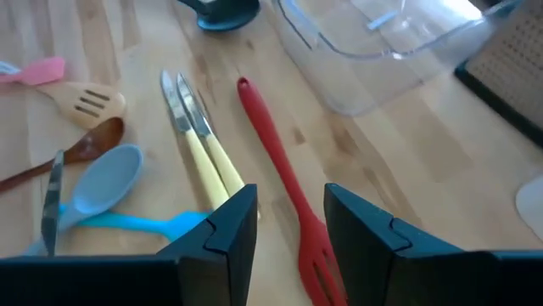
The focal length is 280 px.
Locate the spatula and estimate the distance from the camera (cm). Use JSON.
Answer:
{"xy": [276, 153], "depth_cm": 28.8}

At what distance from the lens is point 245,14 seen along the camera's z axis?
0.360 metres

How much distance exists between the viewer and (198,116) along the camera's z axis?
31.8 cm

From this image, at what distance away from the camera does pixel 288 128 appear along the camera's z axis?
11.90 inches

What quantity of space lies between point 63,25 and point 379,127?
48.2cm

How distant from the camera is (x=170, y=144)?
12.39 inches

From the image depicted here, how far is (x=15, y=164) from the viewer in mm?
332

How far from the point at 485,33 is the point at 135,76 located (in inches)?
16.91

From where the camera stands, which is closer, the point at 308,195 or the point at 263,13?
the point at 308,195

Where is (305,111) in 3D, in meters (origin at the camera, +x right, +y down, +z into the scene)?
(0.039, -0.043, 0.307)

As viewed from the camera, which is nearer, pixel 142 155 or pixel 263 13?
pixel 142 155

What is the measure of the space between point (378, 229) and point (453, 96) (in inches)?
11.33

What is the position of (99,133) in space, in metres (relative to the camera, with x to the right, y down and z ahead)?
(-0.198, -0.021, 0.317)

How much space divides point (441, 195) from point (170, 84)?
0.324 m

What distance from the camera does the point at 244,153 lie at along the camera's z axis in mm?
298

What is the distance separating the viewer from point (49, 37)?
0.413 metres

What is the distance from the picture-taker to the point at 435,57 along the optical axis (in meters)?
0.311

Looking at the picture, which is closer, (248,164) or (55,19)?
(248,164)
